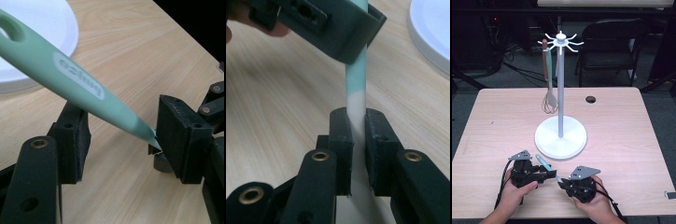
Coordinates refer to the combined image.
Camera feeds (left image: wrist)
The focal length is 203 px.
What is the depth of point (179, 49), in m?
0.37
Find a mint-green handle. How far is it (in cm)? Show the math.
Position in the image: (52, 59)
Opposite edges: (50, 89), (71, 60)
Size in pixels = √((71 − 50)² + (89 − 60)²) = 36 px
True size ≈ 1.3 cm
Depth = focal length × true size / size in pixels = 203 × 1.3 / 36 = 7.3 cm
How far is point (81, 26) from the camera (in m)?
0.25
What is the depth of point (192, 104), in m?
0.28
